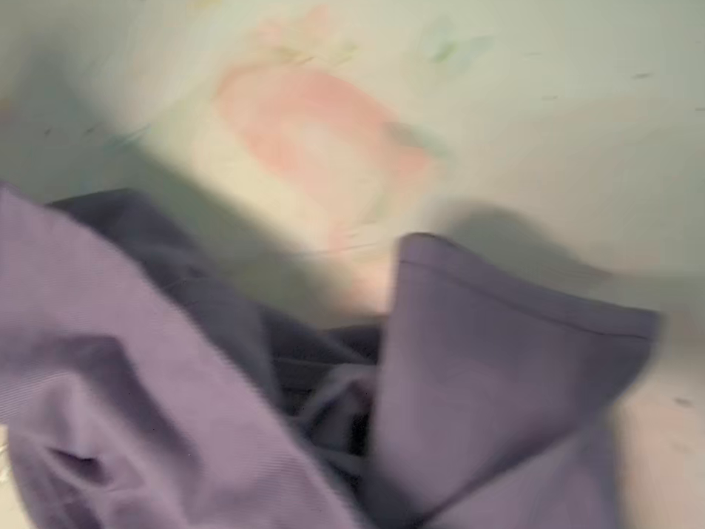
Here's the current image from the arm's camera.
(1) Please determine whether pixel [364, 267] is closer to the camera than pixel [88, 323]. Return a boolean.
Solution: False
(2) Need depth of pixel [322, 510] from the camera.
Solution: 20.0 cm
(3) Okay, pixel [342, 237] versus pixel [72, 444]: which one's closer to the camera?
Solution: Pixel [72, 444]
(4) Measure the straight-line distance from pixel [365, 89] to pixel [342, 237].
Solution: 9.8 cm
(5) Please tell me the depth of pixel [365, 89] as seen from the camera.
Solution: 34.2 cm
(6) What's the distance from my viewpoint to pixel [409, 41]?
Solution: 34.8 cm
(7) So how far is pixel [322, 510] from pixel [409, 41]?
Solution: 27.7 cm
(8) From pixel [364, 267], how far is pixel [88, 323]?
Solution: 15.8 cm
